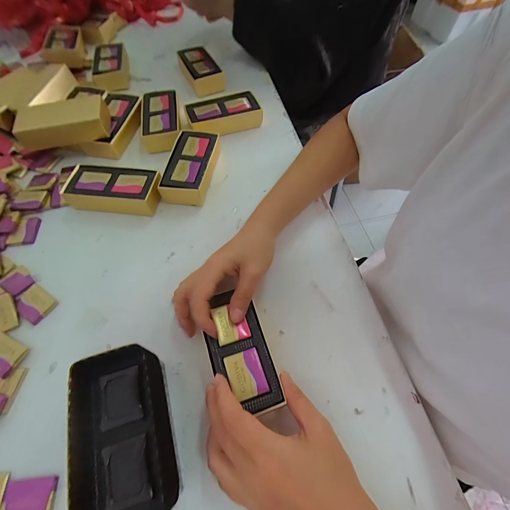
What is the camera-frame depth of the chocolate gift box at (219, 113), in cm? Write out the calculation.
Opposite edges: (188, 123), (261, 107)
Actual span across the view ≈ 12.2 cm
Apparent span = √((261 - 188)² + (123 - 107)²) = 75 px
Focal length ≈ 270 px
Distance = focal length × actual span / apparent span = 270 × 12.2 / 75 = 43.9 cm
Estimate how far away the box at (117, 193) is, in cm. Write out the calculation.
Opposite edges: (63, 186), (160, 195)
Actual span across the view ≈ 13.2 cm
Apparent span = √((160 - 63)² + (195 - 186)²) = 97 px
Distance = focal length × actual span / apparent span = 270 × 13.2 / 97 = 36.7 cm
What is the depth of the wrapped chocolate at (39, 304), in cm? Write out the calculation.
Opposite edges: (20, 317), (47, 291)
Actual span across the view ≈ 4.1 cm
Apparent span = √((47 - 20)² + (317 - 291)²) = 37 px
Distance = focal length × actual span / apparent span = 270 × 4.1 / 37 = 29.9 cm
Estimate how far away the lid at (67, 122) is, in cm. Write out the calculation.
Opposite edges: (12, 133), (110, 114)
Actual span across the view ≈ 14.1 cm
Apparent span = √((110 - 12)² + (133 - 114)²) = 100 px
Distance = focal length × actual span / apparent span = 270 × 14.1 / 100 = 38.1 cm
